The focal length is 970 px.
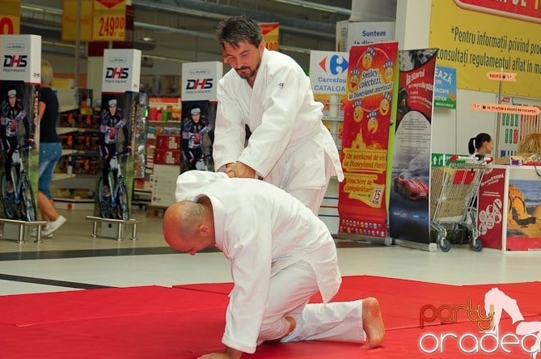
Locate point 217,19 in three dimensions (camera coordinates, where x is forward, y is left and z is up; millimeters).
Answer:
(22402, 1219, 3702)

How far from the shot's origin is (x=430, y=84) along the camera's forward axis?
31.4 feet

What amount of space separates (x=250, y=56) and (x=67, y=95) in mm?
10184

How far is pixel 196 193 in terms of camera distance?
3501 millimetres

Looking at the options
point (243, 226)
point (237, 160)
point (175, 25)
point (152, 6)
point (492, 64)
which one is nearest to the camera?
point (243, 226)

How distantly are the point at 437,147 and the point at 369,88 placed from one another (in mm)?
1444

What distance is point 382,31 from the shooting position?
11218 millimetres

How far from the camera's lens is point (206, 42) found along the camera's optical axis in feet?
91.0

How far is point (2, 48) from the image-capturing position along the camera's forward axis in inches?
337

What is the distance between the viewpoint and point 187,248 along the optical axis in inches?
134

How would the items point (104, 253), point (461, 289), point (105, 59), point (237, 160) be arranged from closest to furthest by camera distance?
point (237, 160) < point (461, 289) < point (104, 253) < point (105, 59)

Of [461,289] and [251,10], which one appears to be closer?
[461,289]

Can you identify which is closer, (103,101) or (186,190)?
(186,190)

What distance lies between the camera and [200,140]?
10.5 metres

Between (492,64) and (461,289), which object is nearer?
(461,289)

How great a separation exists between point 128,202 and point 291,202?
5.72m

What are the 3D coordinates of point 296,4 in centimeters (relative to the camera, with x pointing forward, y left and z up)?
(1918, -51, 348)

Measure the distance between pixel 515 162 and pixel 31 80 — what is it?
4917mm

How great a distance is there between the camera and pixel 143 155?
13186 mm

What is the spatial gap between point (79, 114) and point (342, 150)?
4.63 m

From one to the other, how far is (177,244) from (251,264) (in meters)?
0.27

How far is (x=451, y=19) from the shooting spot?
11.2 m

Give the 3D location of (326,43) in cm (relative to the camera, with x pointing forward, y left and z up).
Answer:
(2787, -161, 393)
